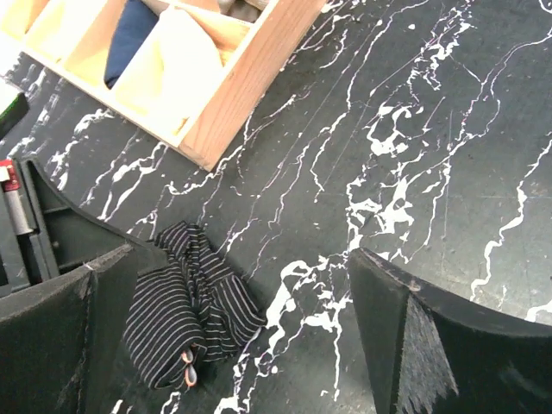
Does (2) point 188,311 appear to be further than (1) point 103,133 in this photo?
No

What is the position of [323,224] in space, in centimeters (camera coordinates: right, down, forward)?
(3.4, 1.3, 26.7)

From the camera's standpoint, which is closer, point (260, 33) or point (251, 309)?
point (251, 309)

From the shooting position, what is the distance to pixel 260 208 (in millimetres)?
292

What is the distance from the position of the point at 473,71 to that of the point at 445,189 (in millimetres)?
88

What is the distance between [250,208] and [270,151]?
50 millimetres

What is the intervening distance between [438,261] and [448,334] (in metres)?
0.17

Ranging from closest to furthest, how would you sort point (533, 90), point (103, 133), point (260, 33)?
point (533, 90)
point (260, 33)
point (103, 133)

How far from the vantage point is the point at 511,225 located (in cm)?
22.1

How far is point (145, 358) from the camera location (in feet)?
0.85

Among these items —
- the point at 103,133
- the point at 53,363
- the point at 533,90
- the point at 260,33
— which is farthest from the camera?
the point at 103,133

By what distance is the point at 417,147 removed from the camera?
25.9cm

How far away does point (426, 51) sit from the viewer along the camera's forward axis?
0.28 meters

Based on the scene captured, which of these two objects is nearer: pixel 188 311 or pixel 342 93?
pixel 188 311

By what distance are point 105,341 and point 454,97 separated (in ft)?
0.84

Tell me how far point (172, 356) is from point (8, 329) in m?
0.20

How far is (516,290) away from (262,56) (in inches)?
9.55

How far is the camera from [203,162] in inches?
12.28

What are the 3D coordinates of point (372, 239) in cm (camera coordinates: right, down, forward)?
(6.4, 2.1, 25.1)

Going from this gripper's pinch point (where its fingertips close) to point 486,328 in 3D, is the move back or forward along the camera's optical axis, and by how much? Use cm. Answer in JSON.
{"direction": "back", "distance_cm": 8.3}

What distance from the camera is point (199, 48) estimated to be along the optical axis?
323mm

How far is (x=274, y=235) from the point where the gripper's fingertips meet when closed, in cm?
13.2

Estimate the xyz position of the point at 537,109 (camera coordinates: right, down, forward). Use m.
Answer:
(0.162, -0.061, 0.237)

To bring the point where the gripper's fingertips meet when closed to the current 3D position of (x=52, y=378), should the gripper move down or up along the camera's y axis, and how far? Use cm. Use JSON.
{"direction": "down", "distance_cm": 2.1}

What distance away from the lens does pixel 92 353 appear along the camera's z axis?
10.5 cm

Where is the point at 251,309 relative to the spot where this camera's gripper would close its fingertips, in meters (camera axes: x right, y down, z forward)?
(-0.004, 0.053, 0.115)

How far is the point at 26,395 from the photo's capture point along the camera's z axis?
74 millimetres
